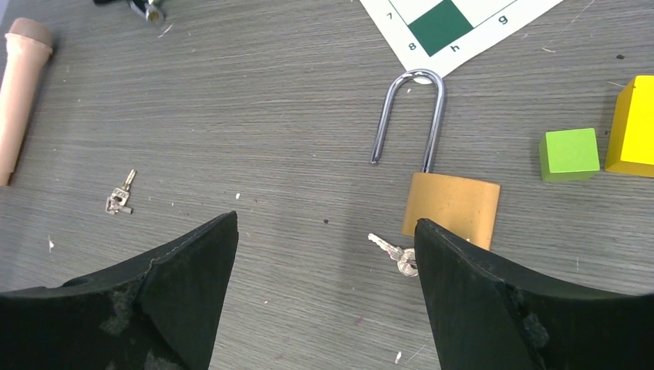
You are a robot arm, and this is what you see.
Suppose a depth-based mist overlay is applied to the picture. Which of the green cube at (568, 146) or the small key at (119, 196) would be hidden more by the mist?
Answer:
the small key
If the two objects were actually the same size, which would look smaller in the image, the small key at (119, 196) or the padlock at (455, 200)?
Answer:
the small key
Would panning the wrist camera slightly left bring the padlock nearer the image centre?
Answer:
no
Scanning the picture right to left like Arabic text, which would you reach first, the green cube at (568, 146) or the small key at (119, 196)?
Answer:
the green cube
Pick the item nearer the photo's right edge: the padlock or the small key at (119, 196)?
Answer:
the padlock
